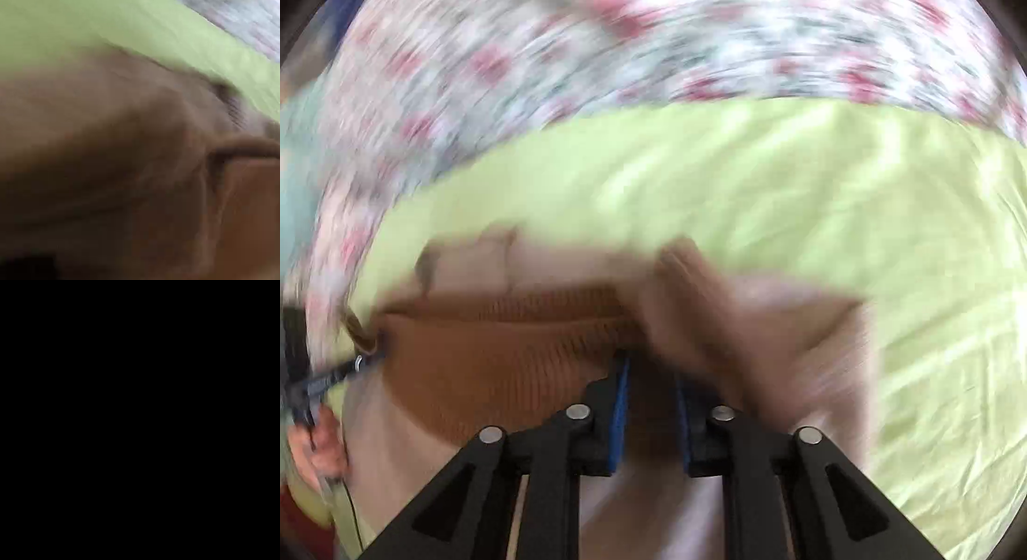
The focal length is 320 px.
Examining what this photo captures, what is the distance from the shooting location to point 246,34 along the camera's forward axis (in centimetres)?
46.3

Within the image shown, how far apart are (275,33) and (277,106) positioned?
0.163 meters

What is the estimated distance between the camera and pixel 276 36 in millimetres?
498

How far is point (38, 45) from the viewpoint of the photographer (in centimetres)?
17.5

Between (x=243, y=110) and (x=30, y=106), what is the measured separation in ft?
0.664

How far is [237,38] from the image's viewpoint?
450mm

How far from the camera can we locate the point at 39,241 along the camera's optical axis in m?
0.111

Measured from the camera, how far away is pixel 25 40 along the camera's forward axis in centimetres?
17.0

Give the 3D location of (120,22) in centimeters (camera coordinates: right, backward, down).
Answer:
(-1.0, -24.0, -9.0)

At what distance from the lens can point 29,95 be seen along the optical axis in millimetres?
152

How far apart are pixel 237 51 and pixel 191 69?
0.166 m

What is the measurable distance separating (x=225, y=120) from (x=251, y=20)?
0.263 m

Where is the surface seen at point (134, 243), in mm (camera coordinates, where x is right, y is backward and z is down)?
(-1, -132, 43)

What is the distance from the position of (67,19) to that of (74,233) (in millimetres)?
144

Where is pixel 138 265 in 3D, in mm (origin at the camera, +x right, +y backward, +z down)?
(1, -132, 53)

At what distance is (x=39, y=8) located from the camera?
0.191m

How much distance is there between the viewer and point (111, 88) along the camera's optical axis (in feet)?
0.619
